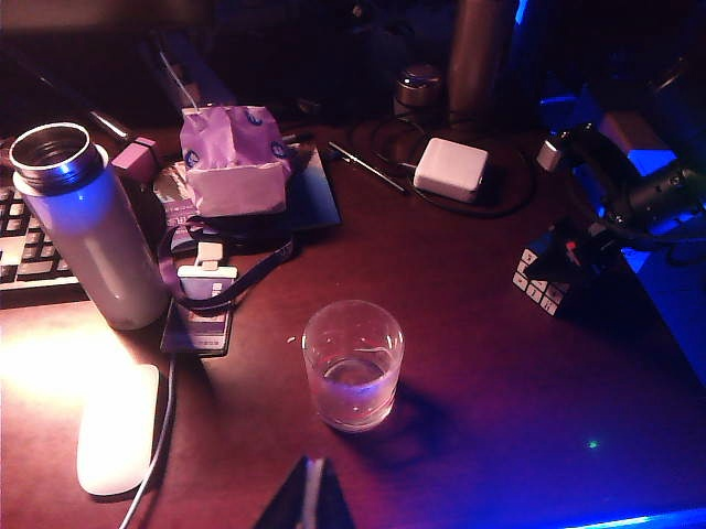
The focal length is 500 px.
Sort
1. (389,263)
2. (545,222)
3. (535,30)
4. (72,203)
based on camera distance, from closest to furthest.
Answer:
(72,203) < (389,263) < (545,222) < (535,30)

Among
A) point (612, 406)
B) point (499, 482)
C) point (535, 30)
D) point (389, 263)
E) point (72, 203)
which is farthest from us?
point (535, 30)

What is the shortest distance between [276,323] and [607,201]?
1.069 feet

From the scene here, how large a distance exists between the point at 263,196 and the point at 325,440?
0.270 m

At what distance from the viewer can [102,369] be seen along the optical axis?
1.533 feet

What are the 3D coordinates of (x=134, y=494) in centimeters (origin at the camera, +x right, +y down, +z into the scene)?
(-17.9, 18.0, 39.6)

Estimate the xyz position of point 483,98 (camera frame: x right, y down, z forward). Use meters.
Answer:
(0.165, -0.228, 0.684)

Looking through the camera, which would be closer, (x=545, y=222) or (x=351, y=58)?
(x=545, y=222)

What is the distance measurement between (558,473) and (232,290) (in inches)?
13.58

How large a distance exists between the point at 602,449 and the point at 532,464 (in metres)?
0.065

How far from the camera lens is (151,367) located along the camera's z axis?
461mm

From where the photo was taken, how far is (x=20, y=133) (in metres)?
0.678

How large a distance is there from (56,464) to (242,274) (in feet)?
0.766

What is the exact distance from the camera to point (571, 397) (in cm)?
46.0

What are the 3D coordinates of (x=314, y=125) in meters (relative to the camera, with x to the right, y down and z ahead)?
(-0.068, -0.202, 0.720)

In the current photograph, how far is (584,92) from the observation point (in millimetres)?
756

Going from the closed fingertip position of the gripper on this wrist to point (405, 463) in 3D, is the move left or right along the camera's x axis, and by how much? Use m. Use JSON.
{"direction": "right", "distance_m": 0.045}

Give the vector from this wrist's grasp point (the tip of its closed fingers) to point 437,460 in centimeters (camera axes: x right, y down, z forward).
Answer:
(7.2, 12.5, 32.5)

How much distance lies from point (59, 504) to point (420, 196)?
476mm

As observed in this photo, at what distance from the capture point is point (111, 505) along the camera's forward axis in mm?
392

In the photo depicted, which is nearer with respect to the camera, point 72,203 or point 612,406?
point 72,203

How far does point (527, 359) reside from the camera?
48.3cm

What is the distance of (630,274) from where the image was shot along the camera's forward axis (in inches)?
21.82

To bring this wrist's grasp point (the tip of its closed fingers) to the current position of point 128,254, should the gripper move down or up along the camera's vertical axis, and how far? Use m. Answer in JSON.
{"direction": "up", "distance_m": 0.048}

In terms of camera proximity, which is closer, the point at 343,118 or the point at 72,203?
the point at 72,203

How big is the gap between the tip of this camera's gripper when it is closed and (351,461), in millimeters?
346

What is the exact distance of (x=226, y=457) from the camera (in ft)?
1.371
